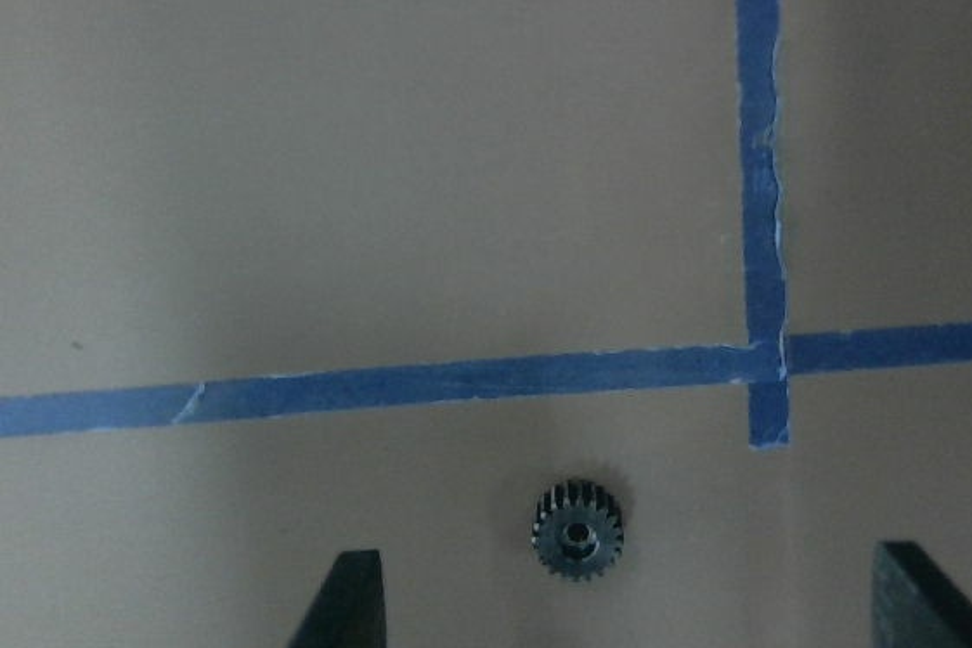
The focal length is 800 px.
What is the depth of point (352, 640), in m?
0.124
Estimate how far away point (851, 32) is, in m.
0.183
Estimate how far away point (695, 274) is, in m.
0.191
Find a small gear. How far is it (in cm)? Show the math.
Position in the image: (579, 524)
Edge pixels: (577, 480), (577, 579)
Size in the image = 579 - 480 = 99 px
Real size ~ 2.4 cm
Distance = focal length * real size / size in the image = 800 * 2.4 / 99 = 19.4 cm
